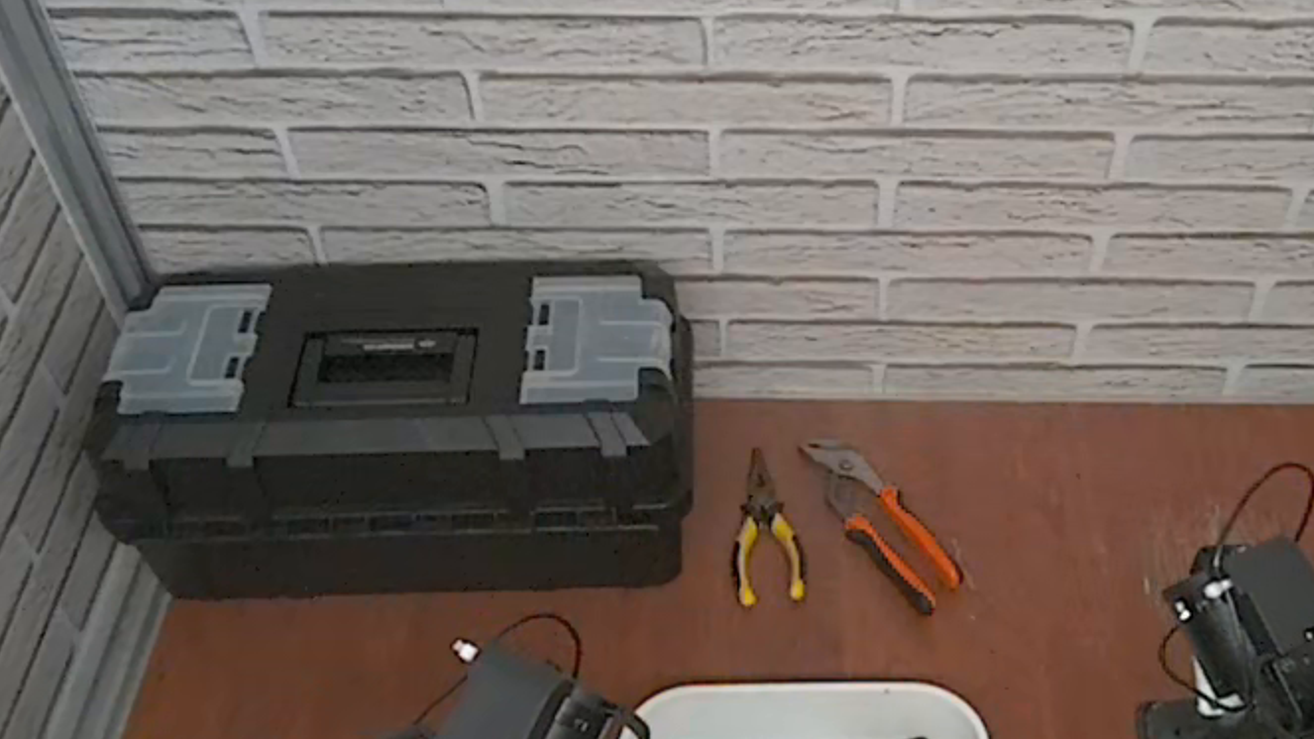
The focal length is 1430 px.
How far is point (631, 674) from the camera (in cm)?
106.5
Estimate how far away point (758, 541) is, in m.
1.137
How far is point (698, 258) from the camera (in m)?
1.159
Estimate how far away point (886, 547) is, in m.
1.118
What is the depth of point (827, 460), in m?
1.184
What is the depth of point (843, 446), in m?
1.197
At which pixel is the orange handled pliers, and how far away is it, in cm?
(859, 498), 116.0 cm
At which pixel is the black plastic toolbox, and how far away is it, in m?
(524, 421), 0.979 m
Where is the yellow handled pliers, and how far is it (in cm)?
(760, 510), 114.4 cm
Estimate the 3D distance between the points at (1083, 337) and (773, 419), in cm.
27.4
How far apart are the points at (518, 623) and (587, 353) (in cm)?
42.6
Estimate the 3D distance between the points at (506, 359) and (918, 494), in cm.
35.6
